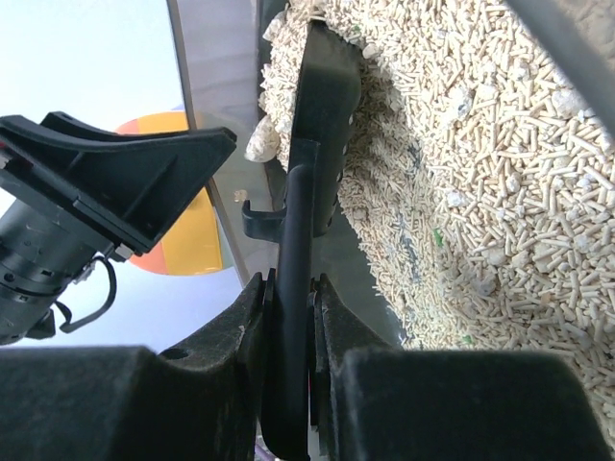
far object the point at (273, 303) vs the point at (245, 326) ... The point at (273, 303).
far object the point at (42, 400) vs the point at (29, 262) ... The point at (29, 262).
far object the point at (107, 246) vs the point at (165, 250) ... The point at (165, 250).
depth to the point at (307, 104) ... 6.1 inches.
